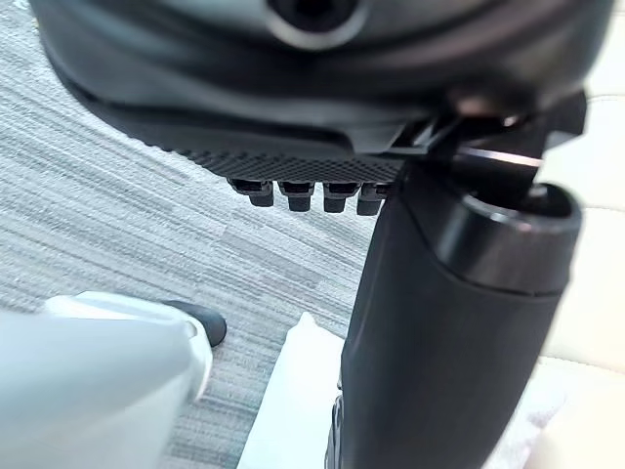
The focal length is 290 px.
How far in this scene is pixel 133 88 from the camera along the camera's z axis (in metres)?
0.044

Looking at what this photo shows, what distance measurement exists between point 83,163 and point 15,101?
140mm

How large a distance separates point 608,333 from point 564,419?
9.9 centimetres

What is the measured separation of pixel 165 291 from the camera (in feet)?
1.609

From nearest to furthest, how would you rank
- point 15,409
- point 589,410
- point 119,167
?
point 15,409 < point 589,410 < point 119,167

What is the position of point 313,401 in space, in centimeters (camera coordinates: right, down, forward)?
(-1.4, 19.9, 38.4)

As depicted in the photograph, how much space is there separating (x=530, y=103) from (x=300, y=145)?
38mm

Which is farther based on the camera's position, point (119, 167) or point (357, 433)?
point (119, 167)

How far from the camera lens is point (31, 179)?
443mm

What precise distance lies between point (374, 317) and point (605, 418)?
0.358 meters

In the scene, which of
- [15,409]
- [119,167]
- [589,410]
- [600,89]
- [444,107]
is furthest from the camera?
[119,167]

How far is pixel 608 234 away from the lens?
1.087ft

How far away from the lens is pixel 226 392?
1.644 feet

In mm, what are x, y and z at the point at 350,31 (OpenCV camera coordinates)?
(3, -28, 37)

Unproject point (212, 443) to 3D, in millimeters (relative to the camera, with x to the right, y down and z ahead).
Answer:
(-186, 319, 482)

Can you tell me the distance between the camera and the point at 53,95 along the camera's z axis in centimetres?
46.8

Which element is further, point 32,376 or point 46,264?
point 46,264

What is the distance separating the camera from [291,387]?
0.435 m

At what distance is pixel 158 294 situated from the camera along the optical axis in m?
0.486

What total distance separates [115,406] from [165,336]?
0.048 m

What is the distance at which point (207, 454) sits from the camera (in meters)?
0.477

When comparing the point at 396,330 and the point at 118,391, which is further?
the point at 118,391

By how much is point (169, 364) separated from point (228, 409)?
415 millimetres
